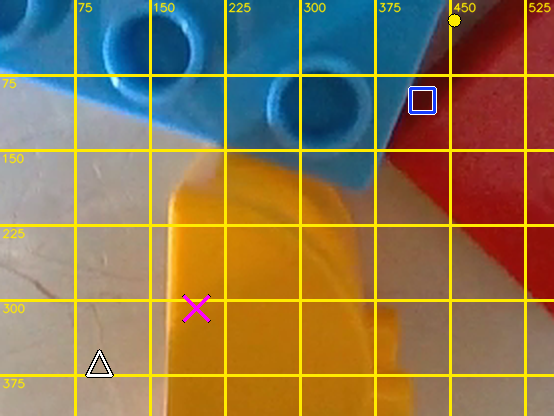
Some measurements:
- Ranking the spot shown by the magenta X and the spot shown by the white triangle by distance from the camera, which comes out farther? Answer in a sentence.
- That would be the spot shown by the white triangle.
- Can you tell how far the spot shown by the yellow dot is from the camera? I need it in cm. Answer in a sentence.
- That's 9.1 cm.
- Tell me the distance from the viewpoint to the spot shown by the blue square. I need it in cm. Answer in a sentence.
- The camera is 8.5 cm from the spot shown by the blue square.
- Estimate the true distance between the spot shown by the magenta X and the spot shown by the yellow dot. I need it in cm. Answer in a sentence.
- The distance is about 4.4 cm.
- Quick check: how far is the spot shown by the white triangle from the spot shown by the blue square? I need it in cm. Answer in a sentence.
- The distance is about 5.7 cm.
